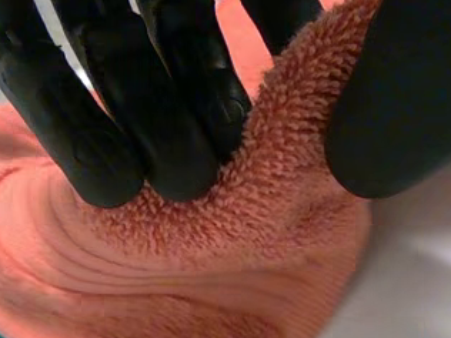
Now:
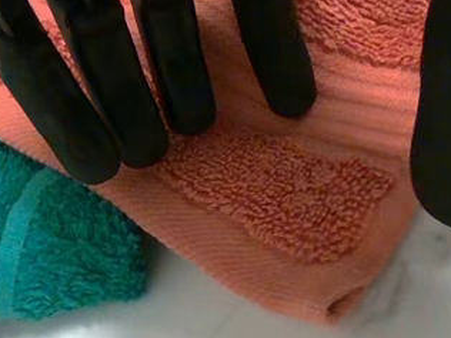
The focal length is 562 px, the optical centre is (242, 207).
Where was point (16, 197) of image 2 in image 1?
out of view
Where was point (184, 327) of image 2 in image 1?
out of view
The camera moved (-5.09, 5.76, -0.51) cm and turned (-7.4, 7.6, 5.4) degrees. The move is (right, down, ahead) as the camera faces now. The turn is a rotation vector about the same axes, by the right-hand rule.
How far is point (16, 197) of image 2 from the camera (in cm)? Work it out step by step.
In image 1: out of view, so can't triangulate
Estimated depth ~ 15.2 cm
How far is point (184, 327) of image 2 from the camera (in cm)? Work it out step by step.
In image 1: out of view, so can't triangulate
Estimated depth ~ 13.4 cm
